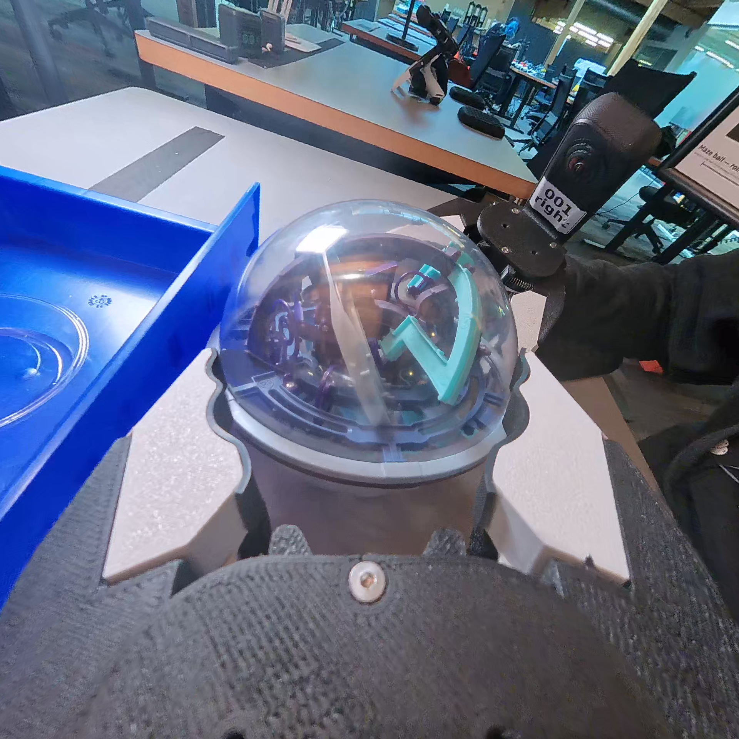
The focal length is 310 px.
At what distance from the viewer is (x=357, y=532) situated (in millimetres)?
194

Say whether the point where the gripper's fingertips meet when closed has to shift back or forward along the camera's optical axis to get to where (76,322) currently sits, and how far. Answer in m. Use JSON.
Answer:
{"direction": "forward", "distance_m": 0.053}

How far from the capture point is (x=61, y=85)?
0.47 m

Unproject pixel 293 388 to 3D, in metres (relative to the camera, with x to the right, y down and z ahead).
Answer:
(-0.028, 0.007, 0.115)

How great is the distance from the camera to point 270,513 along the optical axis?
0.613ft

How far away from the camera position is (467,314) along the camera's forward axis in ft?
0.39

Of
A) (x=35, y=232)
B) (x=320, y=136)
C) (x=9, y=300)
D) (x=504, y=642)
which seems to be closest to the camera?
(x=504, y=642)

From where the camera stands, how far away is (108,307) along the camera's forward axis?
0.802 ft

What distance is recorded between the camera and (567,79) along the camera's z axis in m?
3.36

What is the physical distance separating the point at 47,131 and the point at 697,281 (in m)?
0.76

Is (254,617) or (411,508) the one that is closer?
(254,617)

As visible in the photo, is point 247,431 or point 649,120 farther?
point 649,120

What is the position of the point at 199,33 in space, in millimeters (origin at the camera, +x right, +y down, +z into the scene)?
(-293, -578, 533)

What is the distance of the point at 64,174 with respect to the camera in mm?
334

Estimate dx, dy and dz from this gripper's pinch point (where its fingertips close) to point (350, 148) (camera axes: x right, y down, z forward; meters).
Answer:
(-0.037, -0.421, 0.460)

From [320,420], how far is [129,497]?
0.189ft

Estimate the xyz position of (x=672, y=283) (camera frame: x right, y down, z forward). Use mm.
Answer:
(333, -94, 340)

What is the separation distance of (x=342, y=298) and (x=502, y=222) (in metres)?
0.19

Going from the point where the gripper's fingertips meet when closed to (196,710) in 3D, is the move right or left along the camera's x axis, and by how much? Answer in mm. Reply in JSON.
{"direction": "left", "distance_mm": 21}

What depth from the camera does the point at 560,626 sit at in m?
0.04

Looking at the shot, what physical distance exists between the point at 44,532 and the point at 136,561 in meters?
0.08

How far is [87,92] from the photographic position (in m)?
2.08

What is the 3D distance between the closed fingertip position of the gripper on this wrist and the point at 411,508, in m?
0.13

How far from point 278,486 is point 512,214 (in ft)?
0.87

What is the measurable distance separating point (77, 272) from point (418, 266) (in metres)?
0.30

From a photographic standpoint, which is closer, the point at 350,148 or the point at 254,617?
the point at 254,617

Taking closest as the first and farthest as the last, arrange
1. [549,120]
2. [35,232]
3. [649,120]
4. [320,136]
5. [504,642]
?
[504,642] < [649,120] < [35,232] < [320,136] < [549,120]
